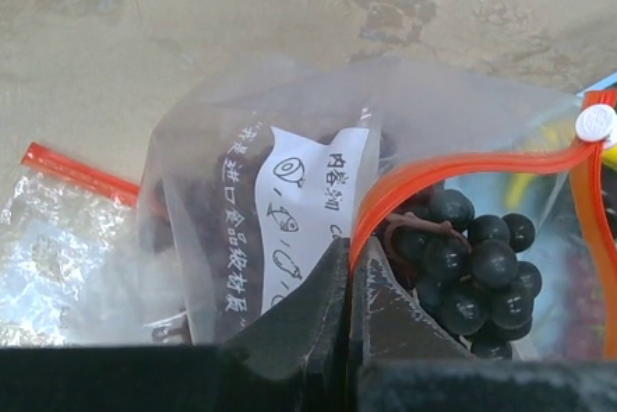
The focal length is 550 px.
In this picture, how far from the camera is the dark round fruit at (492, 259)? Approximately 20.1 cm
Determine the physical width of the dark round fruit at (492, 259). Approximately 1.8 cm
